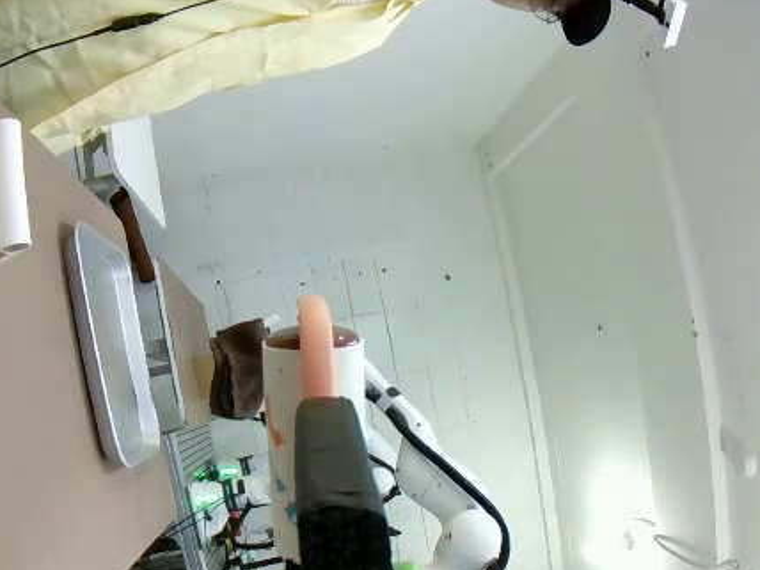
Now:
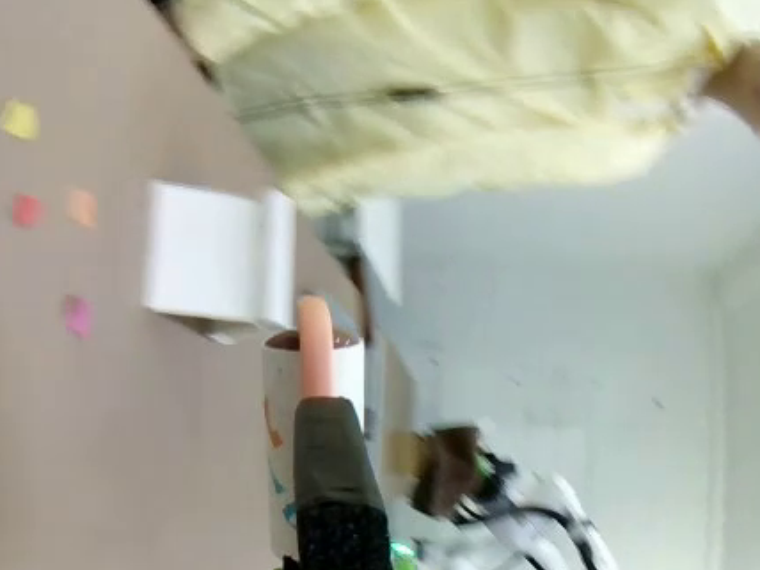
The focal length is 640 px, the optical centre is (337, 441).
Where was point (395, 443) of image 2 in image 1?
[195, 368]
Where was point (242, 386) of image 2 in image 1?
[12, 326]
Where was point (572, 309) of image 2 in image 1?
[344, 202]
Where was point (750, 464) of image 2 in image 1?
[550, 313]
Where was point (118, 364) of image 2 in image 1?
out of view
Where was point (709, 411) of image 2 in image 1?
[499, 271]
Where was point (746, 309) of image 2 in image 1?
[518, 169]
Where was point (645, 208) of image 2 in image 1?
[400, 90]
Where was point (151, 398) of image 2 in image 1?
out of view
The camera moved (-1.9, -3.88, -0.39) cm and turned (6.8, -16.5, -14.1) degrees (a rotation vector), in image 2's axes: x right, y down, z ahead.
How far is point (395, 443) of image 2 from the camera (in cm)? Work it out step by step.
Same point in image 1: (195, 368)
Lens distortion: small
Without the rotation = (195, 368) rotated by (-6.8, 16.5, 14.1) degrees = (393, 436)
Disparity in y = 436 − 443 = -7 px, too small to triangulate
Depth ≈ 268.1 cm
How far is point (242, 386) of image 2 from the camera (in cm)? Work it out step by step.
Same point in image 1: (12, 326)
Lens distortion: too large to triangulate
Depth ≈ 67.5 cm
